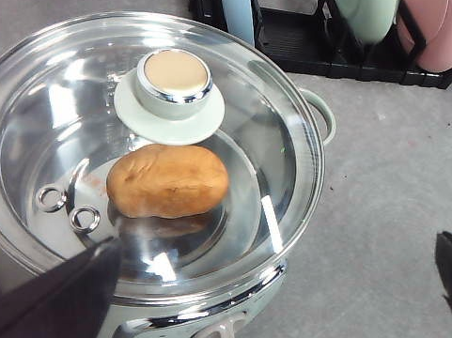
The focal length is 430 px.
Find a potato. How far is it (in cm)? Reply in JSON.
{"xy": [158, 180], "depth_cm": 32.7}
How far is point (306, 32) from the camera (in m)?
0.657
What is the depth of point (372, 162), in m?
0.547
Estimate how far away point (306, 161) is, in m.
0.338
